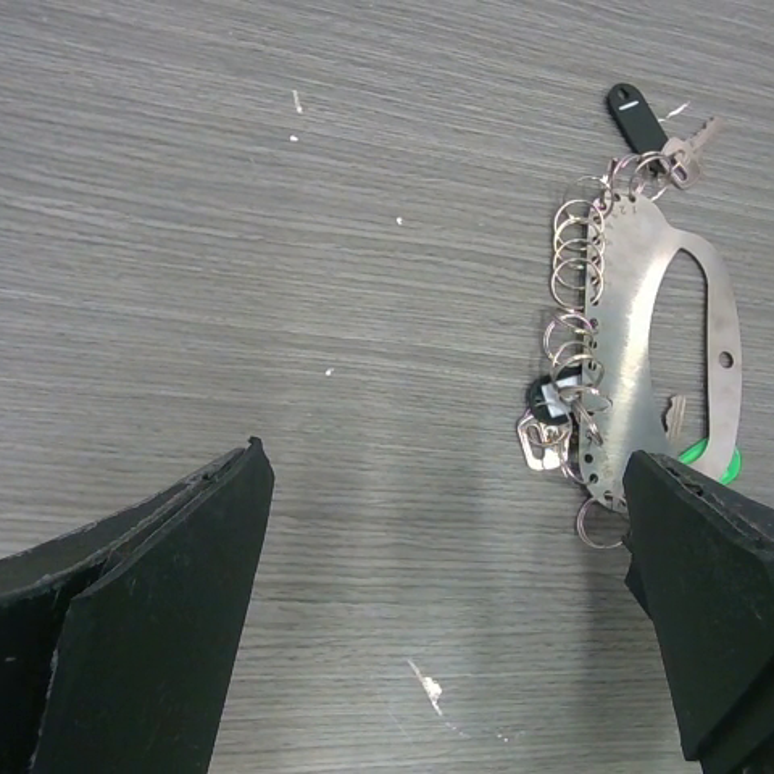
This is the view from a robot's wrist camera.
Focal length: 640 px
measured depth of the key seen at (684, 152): 31 cm
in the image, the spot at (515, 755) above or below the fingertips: Below
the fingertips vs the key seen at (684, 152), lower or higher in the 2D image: Lower
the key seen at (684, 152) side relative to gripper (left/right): Right
